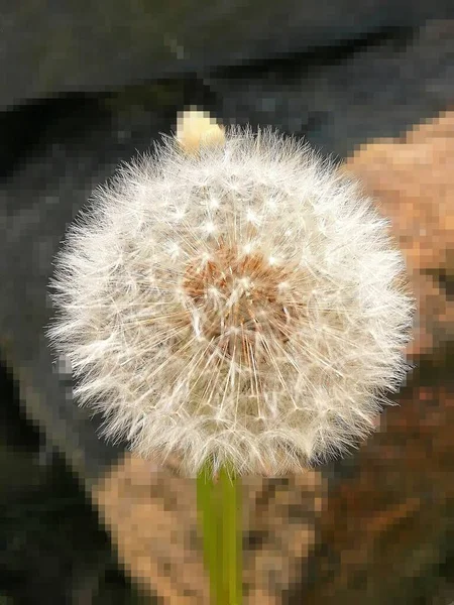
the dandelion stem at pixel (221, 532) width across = 0.5 cm
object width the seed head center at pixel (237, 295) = 1.4 cm
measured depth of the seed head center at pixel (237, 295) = 10.7 cm
